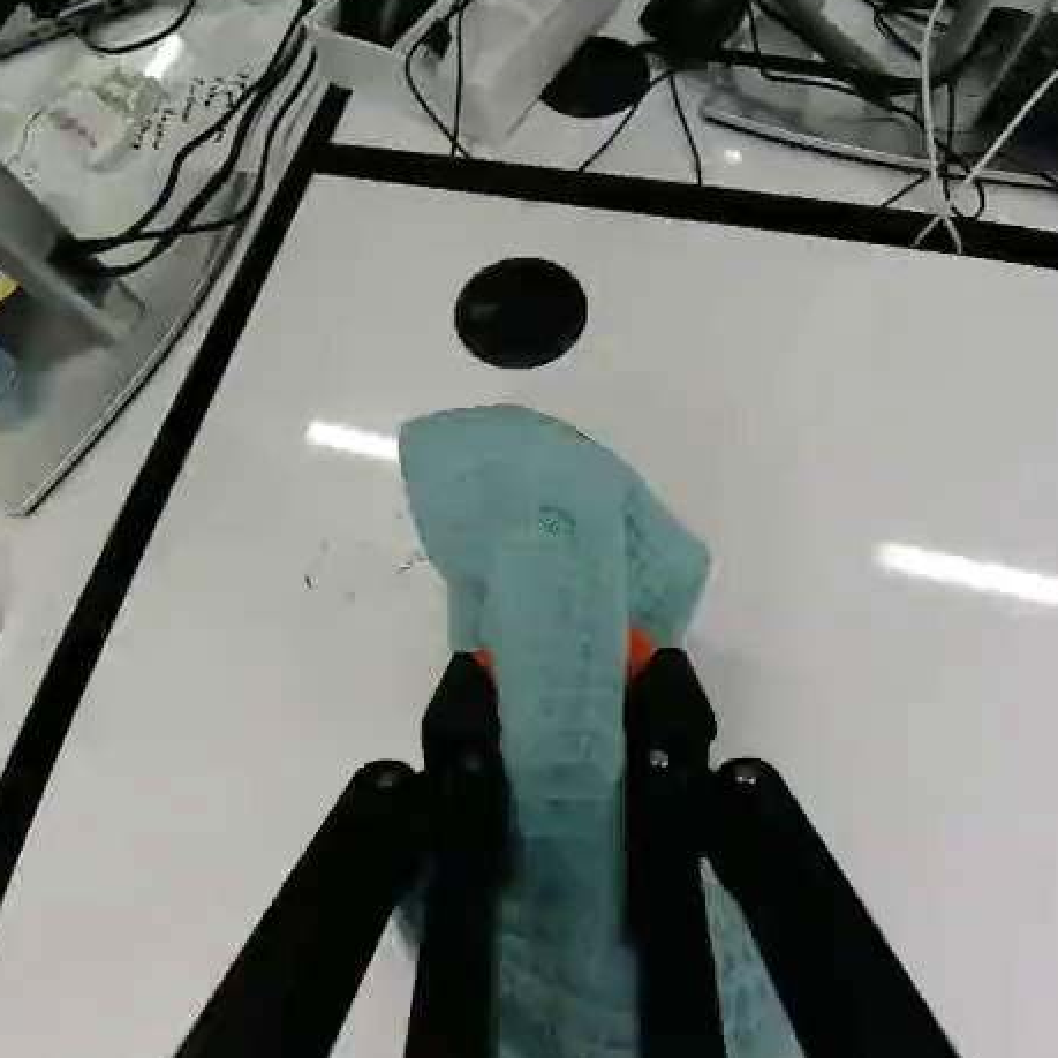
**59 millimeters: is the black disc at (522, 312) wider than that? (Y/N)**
Y

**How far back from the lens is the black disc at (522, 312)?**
36.8 centimeters from the camera.

